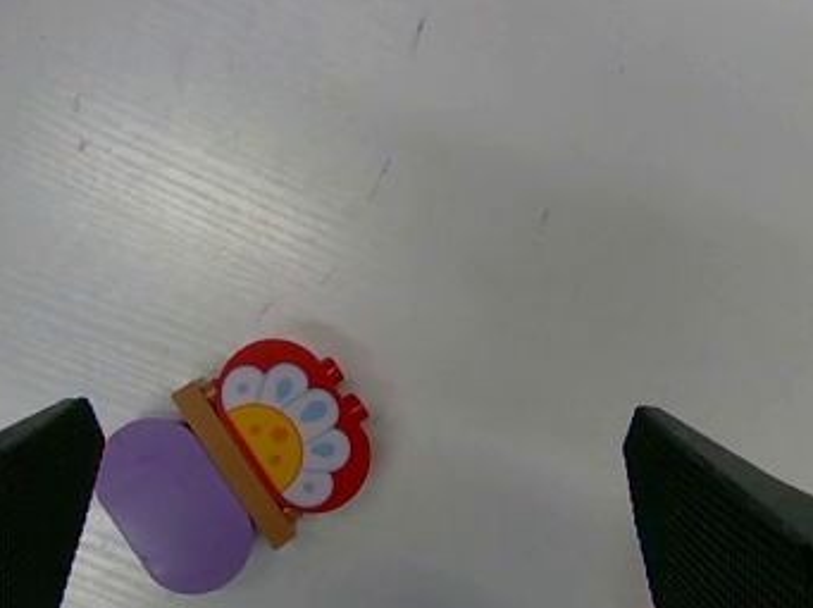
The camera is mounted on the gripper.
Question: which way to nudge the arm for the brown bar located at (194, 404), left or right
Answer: left

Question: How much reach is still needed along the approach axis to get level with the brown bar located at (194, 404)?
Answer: approx. 9.4 centimeters

